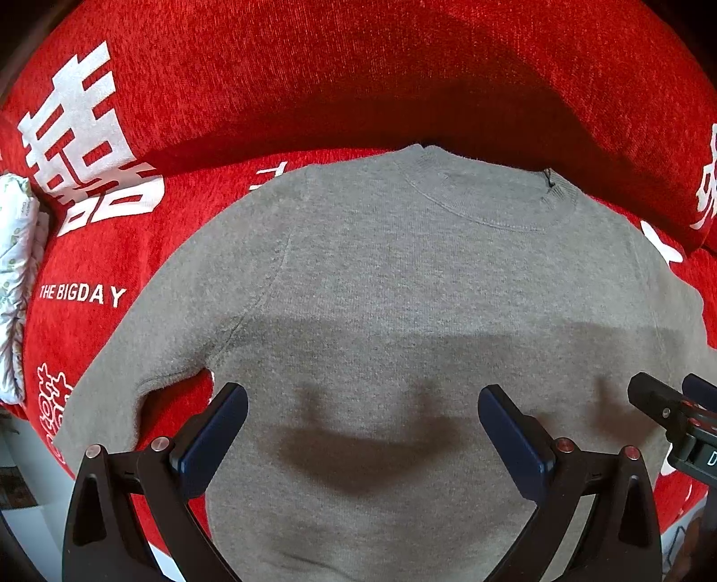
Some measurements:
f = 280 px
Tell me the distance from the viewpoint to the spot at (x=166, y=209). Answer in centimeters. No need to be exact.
The camera is 27 cm from the spot at (x=166, y=209).
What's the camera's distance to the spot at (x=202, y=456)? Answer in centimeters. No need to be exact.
Roughly 7 cm from the viewpoint.
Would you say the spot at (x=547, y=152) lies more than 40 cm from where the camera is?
No
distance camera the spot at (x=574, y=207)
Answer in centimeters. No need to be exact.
I'd estimate 19 cm.
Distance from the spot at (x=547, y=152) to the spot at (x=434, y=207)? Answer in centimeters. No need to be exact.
14 cm or so.
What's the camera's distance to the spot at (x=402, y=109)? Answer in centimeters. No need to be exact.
I'd say 19 cm.
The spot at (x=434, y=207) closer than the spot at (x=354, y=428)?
No
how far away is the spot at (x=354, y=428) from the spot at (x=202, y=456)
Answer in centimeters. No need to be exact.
The distance is about 10 cm.
